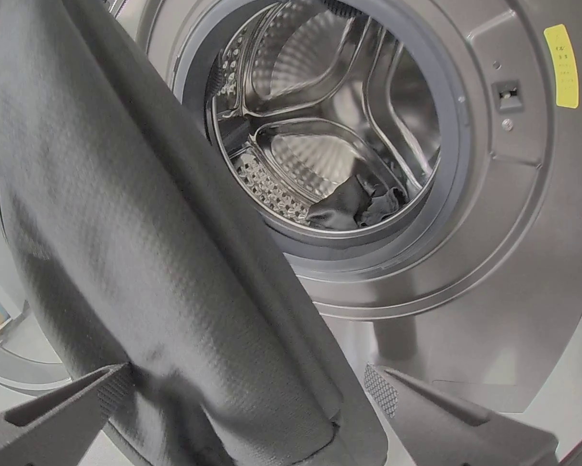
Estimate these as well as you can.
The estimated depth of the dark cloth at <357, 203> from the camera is 0.407 m.
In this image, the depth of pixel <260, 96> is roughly 0.528 m.
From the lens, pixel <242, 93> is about 0.525 m away.
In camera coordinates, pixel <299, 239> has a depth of 0.378 m.
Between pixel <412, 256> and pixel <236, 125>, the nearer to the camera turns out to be pixel <412, 256>.
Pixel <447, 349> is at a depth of 0.281 m.
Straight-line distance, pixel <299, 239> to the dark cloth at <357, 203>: 0.114 m.
